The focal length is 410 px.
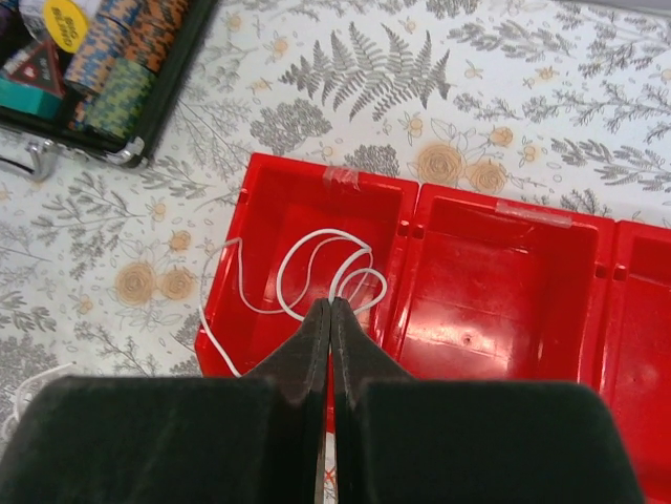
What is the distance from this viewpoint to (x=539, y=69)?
0.355 metres

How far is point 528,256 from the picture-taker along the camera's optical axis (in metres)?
0.322

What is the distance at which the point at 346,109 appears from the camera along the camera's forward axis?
373mm

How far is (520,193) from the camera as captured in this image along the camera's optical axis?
0.337 metres

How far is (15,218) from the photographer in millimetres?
401

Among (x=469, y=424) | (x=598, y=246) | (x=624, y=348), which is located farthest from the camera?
(x=624, y=348)

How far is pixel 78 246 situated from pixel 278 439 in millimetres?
416

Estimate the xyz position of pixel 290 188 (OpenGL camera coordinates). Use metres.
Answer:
(-0.034, 0.051, -0.312)

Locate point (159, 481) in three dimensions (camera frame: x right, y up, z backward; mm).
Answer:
(-13, -16, -30)

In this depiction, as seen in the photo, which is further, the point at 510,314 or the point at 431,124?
the point at 431,124

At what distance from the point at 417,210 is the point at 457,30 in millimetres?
214

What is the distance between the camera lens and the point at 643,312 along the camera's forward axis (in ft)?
0.999

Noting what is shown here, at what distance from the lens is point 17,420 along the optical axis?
14.21 inches

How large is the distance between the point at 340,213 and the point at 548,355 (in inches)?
7.36

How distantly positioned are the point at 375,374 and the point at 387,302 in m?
0.178

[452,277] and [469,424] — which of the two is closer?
[469,424]

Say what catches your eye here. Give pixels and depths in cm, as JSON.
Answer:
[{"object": "red plastic three-part tray", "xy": [402, 275], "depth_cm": 26.0}]

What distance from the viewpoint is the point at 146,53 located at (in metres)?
0.364
